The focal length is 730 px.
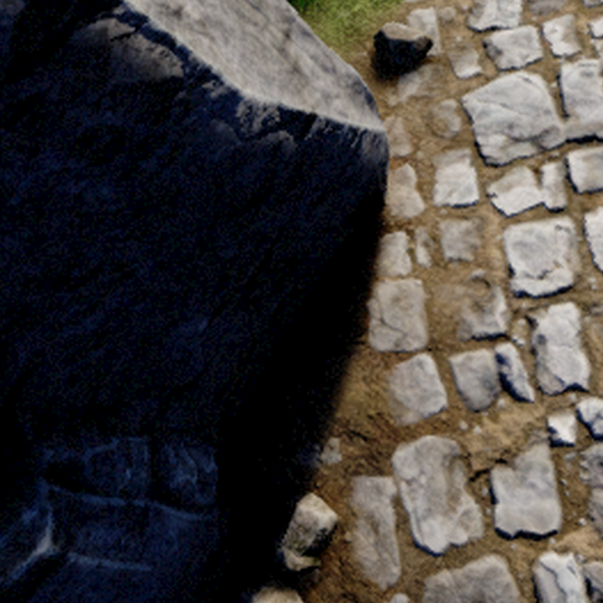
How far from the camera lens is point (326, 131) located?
8.82 feet

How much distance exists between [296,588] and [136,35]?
232cm

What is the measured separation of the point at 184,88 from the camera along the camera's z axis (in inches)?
82.1

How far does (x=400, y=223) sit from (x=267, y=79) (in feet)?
4.35

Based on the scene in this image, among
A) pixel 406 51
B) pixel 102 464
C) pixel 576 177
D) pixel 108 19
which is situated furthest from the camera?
pixel 406 51

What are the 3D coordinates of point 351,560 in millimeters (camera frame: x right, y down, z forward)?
(208, 1024, 3161)

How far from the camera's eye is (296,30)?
2.70 metres

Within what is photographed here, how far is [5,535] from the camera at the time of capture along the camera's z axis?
2197 millimetres

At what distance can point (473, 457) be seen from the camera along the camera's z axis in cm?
308

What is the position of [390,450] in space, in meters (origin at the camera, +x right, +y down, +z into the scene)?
(0.38, 0.60, 3.21)

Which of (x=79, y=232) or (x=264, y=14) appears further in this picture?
(x=264, y=14)

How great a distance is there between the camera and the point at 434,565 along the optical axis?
3032 millimetres

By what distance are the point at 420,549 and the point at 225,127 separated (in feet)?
6.12

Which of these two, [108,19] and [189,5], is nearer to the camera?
[108,19]

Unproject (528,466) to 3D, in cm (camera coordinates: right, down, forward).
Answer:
(89, 62, 298)

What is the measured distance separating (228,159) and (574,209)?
1723 millimetres

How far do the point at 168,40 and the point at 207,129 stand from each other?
0.30 meters

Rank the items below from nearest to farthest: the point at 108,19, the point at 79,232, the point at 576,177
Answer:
the point at 108,19 → the point at 79,232 → the point at 576,177

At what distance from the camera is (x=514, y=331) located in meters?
3.15

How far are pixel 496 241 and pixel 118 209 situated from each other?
1.85m

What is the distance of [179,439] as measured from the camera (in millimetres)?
2878

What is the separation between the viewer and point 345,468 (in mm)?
3251

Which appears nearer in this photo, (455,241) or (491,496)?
(491,496)
